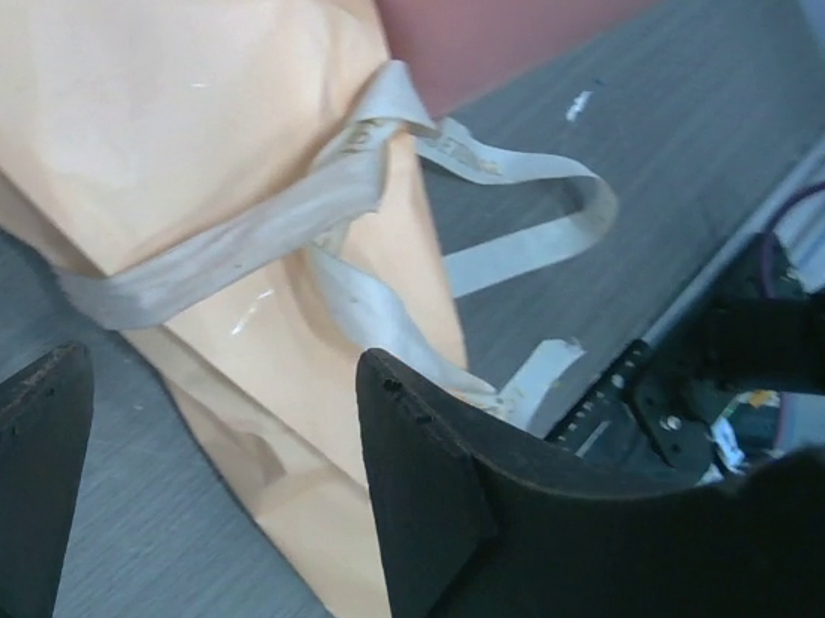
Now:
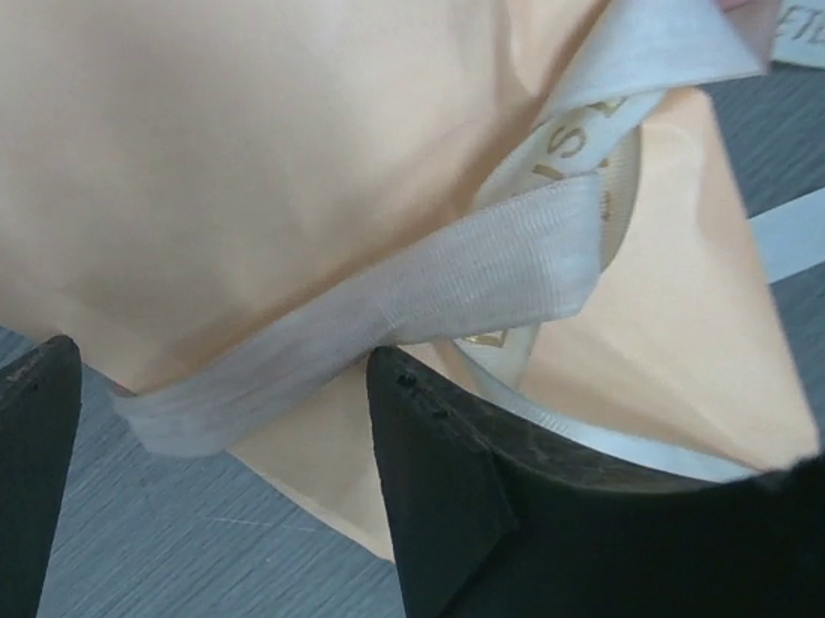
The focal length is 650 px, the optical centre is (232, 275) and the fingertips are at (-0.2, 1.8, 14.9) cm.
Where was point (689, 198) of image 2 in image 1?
[406, 186]
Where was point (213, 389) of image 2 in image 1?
[167, 272]
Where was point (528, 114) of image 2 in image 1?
[336, 127]
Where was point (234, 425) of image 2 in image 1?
[177, 302]
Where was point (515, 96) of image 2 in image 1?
[330, 116]
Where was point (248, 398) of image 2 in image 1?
[192, 280]
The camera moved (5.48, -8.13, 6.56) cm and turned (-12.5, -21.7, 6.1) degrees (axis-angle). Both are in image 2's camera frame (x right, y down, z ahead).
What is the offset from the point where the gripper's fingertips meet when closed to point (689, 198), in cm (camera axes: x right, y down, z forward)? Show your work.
Same point in image 1: (406, 186)
Lens distortion: small
With the camera's turn undone = (406, 186) rotated by (12.5, 21.7, -6.1) degrees = (718, -42)
Shift in y = -42 - 198 = -240 px
Pixels from centre = -42 - 275 = -317 px
Depth = (focal length * move down - pixels from centre * move ahead) / shift = (650 * (-8.13) - (-317) * 6.56) / (-240) = (-5284.5 - (-2079.52)) / (-240) = -3204.98 / (-240) = 13.4 cm
Right of the camera ≈ 9.6 cm
Down from the camera ≈ -1.6 cm
From the fingertips = (right, down, depth) - fingertips = (9.6, -1.6, 13.4) - (-0.2, 1.8, 14.9) = (9.8, -3.4, -1.5) cm
If I closed now, would that point be between the fingertips? no
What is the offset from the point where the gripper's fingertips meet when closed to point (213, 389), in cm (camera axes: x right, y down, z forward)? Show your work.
Same point in image 1: (167, 272)
Lens distortion: small
With the camera's turn undone = (167, 272) rotated by (12.5, 21.7, -6.1) degrees = (412, 117)
Shift in y = 117 - 389 = -272 px
Pixels from centre = 117 - 275 = -158 px
Depth = (focal length * move down - pixels from centre * move ahead) / shift = (650 * (-8.13) - (-158) * 6.56) / (-272) = (-5284.5 - (-1036.48)) / (-272) = -4248.02 / (-272) = 15.6 cm
Right of the camera = (x - centre x) * depth / focal length = (213 - 232) * 15.6 / 650 = -0.5 cm
Down from the camera = (y - centre y) * depth / focal length = (389 - 275) * 15.6 / 650 = 2.7 cm
From the fingertips = (right, down, depth) - fingertips = (-0.5, 2.7, 15.6) - (-0.2, 1.8, 14.9) = (-0.3, 0.9, 0.7) cm
If I closed now, would that point be between the fingertips? maybe
